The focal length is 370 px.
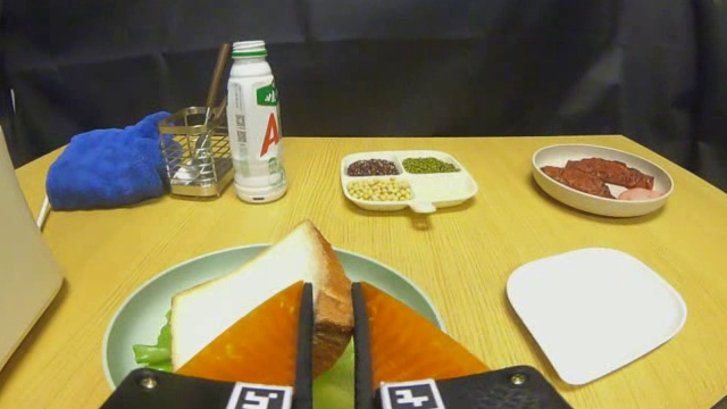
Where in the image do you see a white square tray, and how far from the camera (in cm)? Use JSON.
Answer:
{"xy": [595, 312], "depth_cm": 22.8}

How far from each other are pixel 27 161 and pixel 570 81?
4.495 ft

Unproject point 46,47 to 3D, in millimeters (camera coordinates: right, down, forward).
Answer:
(-768, -392, 570)

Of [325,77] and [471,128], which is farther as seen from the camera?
[471,128]

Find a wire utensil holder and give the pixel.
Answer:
(195,151)

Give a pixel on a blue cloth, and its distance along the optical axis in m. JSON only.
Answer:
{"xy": [107, 167], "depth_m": 0.367}

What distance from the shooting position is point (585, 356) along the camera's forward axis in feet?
0.627

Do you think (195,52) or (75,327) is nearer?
(75,327)

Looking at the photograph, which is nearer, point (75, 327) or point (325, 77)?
point (75, 327)

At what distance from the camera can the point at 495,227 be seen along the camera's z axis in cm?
37.7

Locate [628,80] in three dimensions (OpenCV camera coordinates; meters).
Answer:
(0.585, -0.269, 0.611)

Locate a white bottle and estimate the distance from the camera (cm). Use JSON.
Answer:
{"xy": [256, 124], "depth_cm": 38.8}

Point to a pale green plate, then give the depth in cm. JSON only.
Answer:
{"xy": [135, 310], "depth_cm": 20.2}

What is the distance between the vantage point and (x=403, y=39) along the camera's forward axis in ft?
1.891

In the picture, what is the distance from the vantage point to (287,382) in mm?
86

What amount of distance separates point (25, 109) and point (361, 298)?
3.495ft

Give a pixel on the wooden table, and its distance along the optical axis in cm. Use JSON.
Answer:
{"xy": [482, 251], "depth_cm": 33.8}

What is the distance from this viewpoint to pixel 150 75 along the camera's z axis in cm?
61.9

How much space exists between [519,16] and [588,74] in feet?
0.673

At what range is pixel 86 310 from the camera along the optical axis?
21.7 centimetres

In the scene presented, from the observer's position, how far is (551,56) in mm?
591

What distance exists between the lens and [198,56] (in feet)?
1.970

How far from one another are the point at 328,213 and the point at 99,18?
2.310 ft
